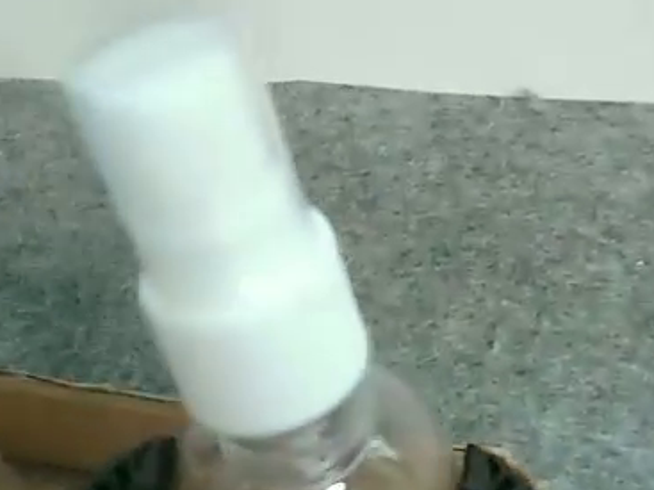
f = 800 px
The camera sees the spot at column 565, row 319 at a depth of 22.6 cm.
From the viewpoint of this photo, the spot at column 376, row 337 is 22.5 cm away.
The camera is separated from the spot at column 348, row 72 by 28.0 cm.
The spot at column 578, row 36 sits 26.0 cm from the camera.
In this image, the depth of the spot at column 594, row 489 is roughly 19.7 cm.
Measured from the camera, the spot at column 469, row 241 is 24.3 cm away.
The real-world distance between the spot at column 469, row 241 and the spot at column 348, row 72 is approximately 7.7 cm.
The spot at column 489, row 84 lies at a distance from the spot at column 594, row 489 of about 13.8 cm.
